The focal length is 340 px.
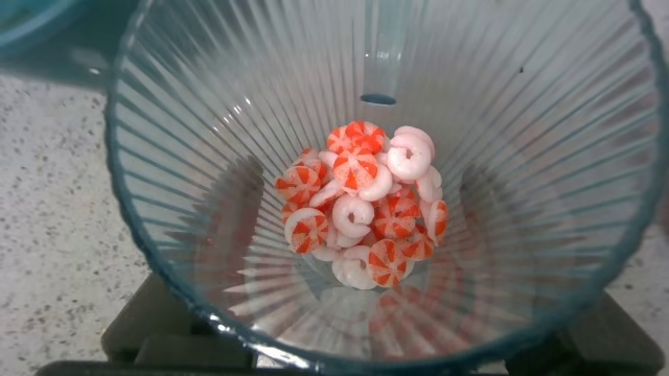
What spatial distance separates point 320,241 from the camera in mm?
128

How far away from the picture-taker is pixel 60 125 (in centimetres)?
20.7

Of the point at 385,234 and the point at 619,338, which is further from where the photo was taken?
the point at 385,234

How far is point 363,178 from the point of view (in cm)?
12.4

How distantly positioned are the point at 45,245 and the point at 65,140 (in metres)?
0.064

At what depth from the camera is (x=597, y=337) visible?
0.228 feet

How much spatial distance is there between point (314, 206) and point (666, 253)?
15.8 cm

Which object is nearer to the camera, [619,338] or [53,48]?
[619,338]

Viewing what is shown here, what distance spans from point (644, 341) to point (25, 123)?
0.991ft

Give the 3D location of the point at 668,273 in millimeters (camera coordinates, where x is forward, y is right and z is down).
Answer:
(147, 147, 36)

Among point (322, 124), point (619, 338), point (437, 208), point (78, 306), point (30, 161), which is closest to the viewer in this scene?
point (619, 338)

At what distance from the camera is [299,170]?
13.1 cm

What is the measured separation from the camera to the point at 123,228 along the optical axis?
0.603 feet

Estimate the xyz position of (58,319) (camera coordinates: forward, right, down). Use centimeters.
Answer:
(17.4, -14.2, 6.6)

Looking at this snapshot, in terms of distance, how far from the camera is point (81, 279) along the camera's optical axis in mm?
179

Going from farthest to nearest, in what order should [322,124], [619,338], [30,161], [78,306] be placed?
[30,161], [78,306], [322,124], [619,338]

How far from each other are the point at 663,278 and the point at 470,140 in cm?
10.7

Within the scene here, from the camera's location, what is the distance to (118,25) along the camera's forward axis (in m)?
0.147

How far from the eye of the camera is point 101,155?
0.198m

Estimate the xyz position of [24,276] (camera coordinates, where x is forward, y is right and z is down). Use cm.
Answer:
(18.3, -16.8, 4.6)

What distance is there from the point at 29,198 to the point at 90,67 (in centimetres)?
9.3

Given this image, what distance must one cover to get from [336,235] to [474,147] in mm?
64

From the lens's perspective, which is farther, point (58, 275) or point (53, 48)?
point (58, 275)
